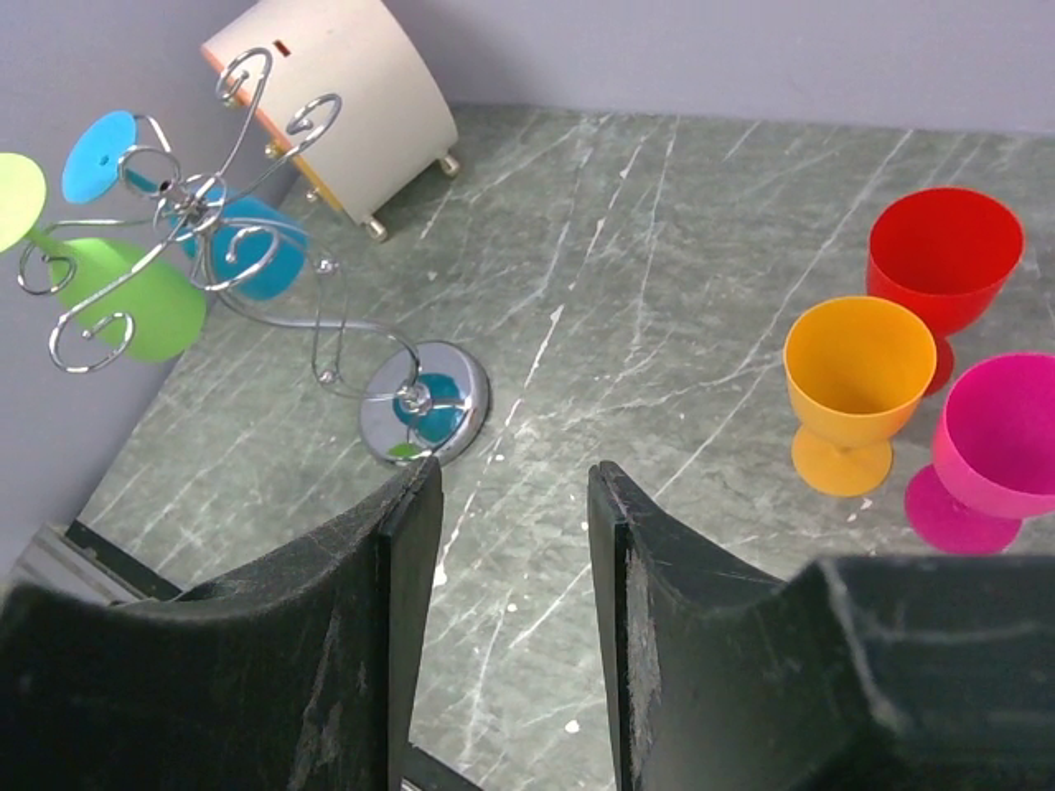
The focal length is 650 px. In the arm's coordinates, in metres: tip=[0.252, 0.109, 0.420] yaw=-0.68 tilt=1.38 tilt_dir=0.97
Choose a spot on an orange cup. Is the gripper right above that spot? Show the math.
Orange cup: at (859, 353)
Spot straight below the gripper: (719, 648)
Error right in the image ~ 0.126 m
Error up in the image ~ 0.172 m
Image right, in the arm's axes = (cos(yaw), sin(yaw)) = (cos(-0.68), sin(-0.68)) = (0.778, -0.629)
Image up, in the arm's axes = (-sin(yaw), cos(yaw)) = (0.629, 0.778)
Move = error right * image right + error up * image up = 0.126 * (0.778, -0.629) + 0.172 * (0.629, 0.778) = (0.206, 0.055) m
Target = tip + move = (0.252, 0.109) + (0.206, 0.055) = (0.458, 0.164) m
Length of the move = sqrt(0.206**2 + 0.055**2) = 0.213 m
Lined up (within 0.02 m)? 0.213 >= 0.02, so no
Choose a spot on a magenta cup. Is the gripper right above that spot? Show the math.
Magenta cup: at (986, 482)
Spot straight below the gripper: (719, 648)
Error right in the image ~ 0.161 m
Error up in the image ~ 0.061 m
Image right, in the arm's axes = (cos(yaw), sin(yaw)) = (cos(-0.68), sin(-0.68)) = (0.778, -0.629)
Image up, in the arm's axes = (-sin(yaw), cos(yaw)) = (0.629, 0.778)
Move = error right * image right + error up * image up = 0.161 * (0.778, -0.629) + 0.061 * (0.629, 0.778) = (0.164, -0.054) m
Target = tip + move = (0.252, 0.109) + (0.164, -0.054) = (0.416, 0.055) m
Length of the move = sqrt(0.164**2 + (-0.054)**2) = 0.173 m
Lined up (within 0.02 m)? 0.173 >= 0.02, so no
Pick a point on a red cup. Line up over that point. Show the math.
Red cup: at (947, 246)
Spot straight below the gripper: (719, 648)
Error right in the image ~ 0.195 m
Error up in the image ~ 0.240 m
Image right, in the arm's axes = (cos(yaw), sin(yaw)) = (cos(-0.68), sin(-0.68)) = (0.778, -0.629)
Image up, in the arm's axes = (-sin(yaw), cos(yaw)) = (0.629, 0.778)
Move = error right * image right + error up * image up = 0.195 * (0.778, -0.629) + 0.240 * (0.629, 0.778) = (0.303, 0.064) m
Target = tip + move = (0.252, 0.109) + (0.303, 0.064) = (0.555, 0.173) m
Length of the move = sqrt(0.303**2 + 0.064**2) = 0.310 m
Lined up already (within 0.02 m)? 0.310 >= 0.02, so no
